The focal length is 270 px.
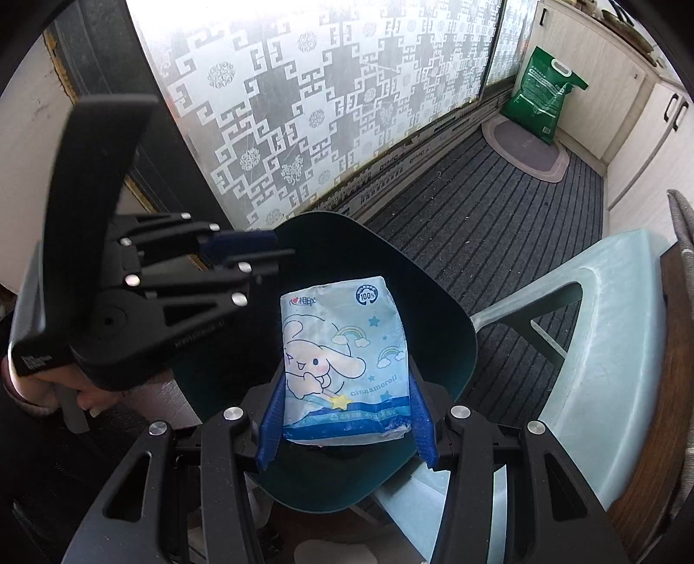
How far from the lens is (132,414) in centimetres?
57.0

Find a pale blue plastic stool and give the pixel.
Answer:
(607, 313)

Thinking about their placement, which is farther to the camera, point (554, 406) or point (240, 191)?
point (240, 191)

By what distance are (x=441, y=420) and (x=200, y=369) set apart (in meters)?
0.232

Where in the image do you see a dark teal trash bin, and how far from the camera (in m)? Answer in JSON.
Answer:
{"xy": [434, 304], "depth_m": 0.236}

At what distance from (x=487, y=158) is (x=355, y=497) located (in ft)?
3.010

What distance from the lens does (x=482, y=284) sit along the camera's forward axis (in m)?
0.526

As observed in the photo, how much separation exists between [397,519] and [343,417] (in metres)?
0.139

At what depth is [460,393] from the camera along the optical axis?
0.180m

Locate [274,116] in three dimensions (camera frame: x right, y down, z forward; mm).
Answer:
(-84, -206, 253)

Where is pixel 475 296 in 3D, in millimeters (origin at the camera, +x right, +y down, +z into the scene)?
(271, 8, 516)

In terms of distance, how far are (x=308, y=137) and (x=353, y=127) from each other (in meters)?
0.098

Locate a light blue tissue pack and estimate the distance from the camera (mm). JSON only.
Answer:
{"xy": [343, 360], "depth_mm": 110}

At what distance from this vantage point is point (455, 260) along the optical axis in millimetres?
549

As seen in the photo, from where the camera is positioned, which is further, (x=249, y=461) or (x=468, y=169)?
(x=468, y=169)

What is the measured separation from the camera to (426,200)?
0.617 metres

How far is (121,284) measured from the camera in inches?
3.32

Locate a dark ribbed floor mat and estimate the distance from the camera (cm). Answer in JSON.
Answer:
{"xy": [490, 217], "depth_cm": 59.7}

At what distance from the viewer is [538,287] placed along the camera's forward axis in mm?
212

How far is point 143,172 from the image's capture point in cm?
16.1

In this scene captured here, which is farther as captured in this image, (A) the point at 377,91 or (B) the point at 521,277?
(B) the point at 521,277

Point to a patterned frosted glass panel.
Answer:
(304, 109)
